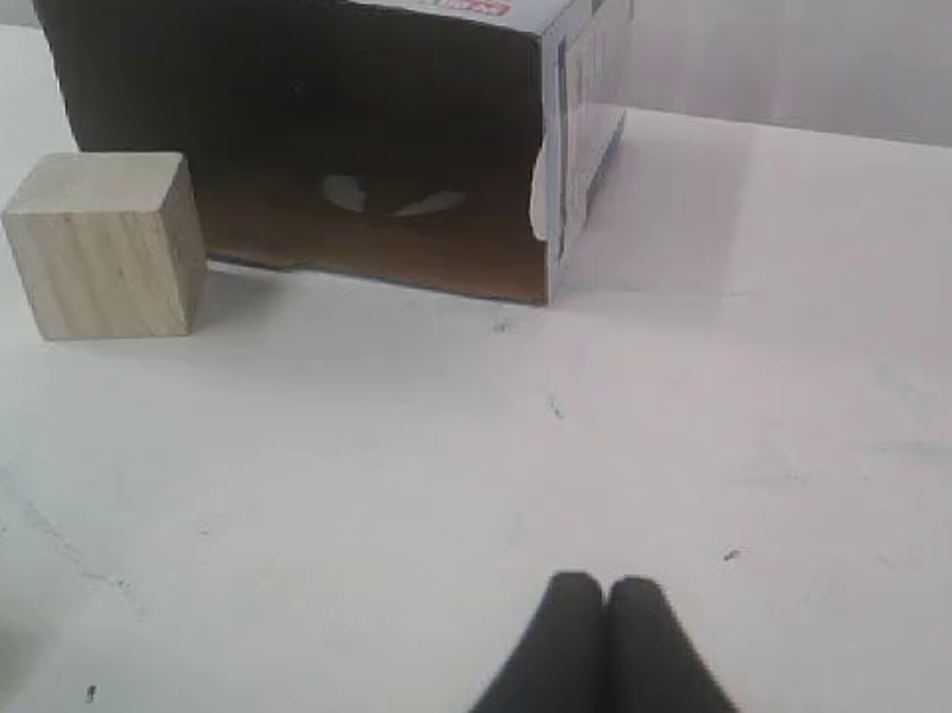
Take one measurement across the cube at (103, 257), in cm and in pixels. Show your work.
Actual size ~ 8.1 cm
Opposite edges: (101, 153), (106, 337)
Size in pixels = sqrt((106 - 101)**2 + (337 - 153)**2) = 184 px
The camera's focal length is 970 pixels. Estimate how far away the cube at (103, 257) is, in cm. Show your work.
Distance = focal length * actual size / size in pixels = 970 * 8.1 / 184 = 42.7 cm
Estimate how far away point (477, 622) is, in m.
0.32
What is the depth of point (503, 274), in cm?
48.5
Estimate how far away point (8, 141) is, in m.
0.59
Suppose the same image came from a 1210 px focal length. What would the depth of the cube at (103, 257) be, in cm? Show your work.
Distance = focal length * actual size / size in pixels = 1210 * 8.1 / 184 = 53.3 cm
